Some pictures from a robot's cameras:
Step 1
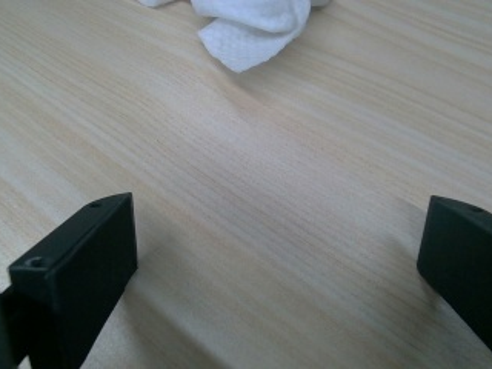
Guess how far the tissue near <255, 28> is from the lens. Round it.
0.14m
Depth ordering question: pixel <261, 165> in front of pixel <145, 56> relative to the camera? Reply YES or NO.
YES
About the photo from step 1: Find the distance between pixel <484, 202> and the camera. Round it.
0.11m
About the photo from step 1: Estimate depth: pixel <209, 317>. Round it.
0.09m
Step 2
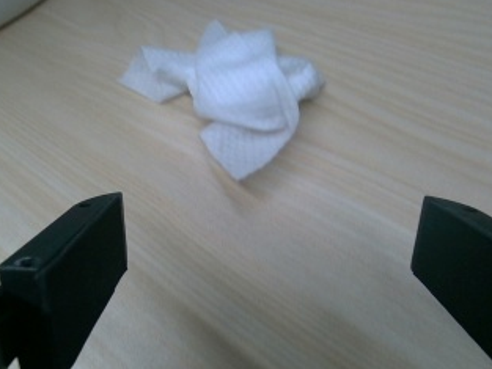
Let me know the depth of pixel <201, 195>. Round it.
0.15m
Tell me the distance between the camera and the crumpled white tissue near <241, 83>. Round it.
0.15m
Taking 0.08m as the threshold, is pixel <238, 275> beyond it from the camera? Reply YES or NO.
YES
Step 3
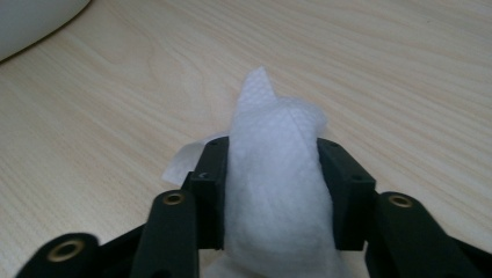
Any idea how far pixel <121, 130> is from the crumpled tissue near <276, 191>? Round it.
0.08m
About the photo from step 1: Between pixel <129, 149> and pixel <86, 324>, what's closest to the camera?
pixel <86, 324>
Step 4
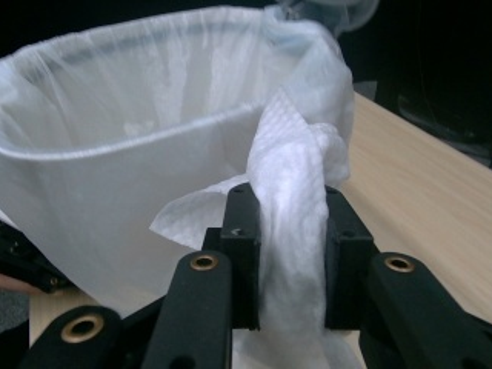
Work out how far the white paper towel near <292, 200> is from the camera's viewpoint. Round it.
0.09m
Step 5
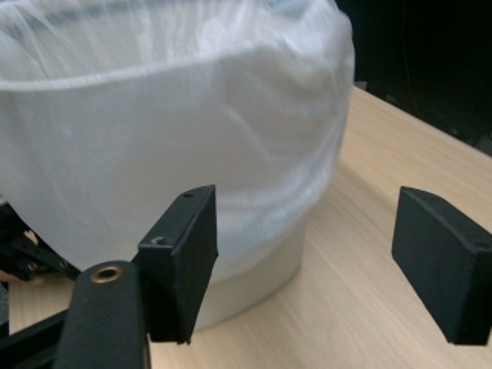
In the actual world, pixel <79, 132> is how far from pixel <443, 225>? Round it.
0.14m
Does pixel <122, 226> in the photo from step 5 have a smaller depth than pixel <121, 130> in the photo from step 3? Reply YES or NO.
NO
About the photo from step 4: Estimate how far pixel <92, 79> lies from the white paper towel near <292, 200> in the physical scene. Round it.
0.24m
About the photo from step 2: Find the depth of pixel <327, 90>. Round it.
0.18m
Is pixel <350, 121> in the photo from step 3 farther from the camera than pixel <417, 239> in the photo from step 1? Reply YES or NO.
YES
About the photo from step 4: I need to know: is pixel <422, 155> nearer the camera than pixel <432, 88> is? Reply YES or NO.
YES
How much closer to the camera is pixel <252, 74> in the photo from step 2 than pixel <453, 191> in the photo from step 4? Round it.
0.28m
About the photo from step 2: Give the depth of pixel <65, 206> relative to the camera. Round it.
0.15m
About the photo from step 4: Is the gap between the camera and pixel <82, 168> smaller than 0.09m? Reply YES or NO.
NO
